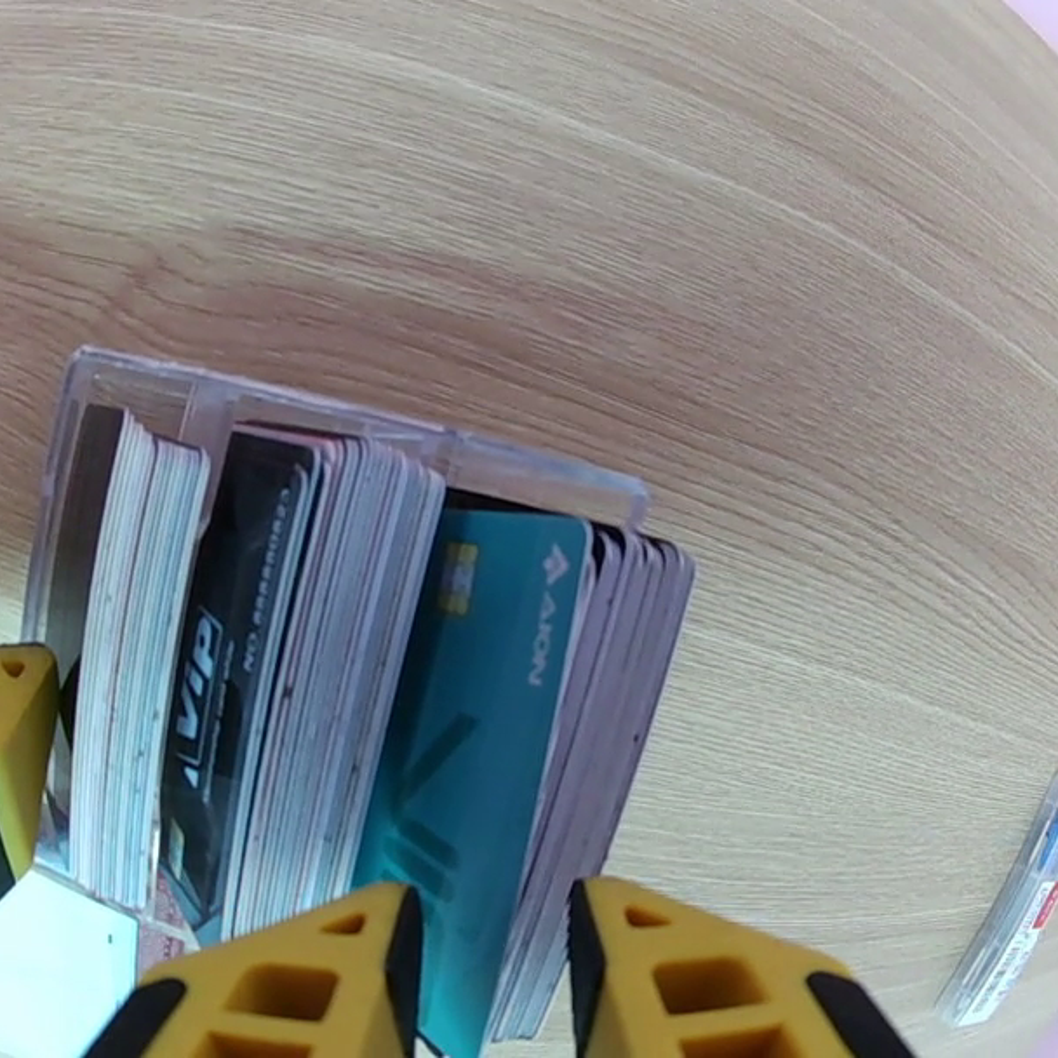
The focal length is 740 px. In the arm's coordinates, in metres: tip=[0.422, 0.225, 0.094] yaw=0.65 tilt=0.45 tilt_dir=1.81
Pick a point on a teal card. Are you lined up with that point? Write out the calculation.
Teal card: at (482, 698)
Where the gripper would land: (497, 896)
Error right in the image ≈ 0.001 m
Error up in the image ≈ 0.027 m
Image right, in the arm's axes = (cos(yaw), sin(yaw)) = (cos(0.65), sin(0.65)) = (0.796, 0.605)
Image up, in the arm's axes = (-sin(yaw), cos(yaw)) = (-0.605, 0.796)
Move = error right * image right + error up * image up = 0.001 * (0.796, 0.605) + 0.027 * (-0.605, 0.796) = (-0.016, 0.022) m
Target = tip + move = (0.422, 0.225) + (-0.016, 0.022) = (0.406, 0.247) m
Length of the move = sqrt((-0.016)^2 + 0.022^2) = 0.027 m
Lined up (within 0.02 m)? 0.027 >= 0.02, so no
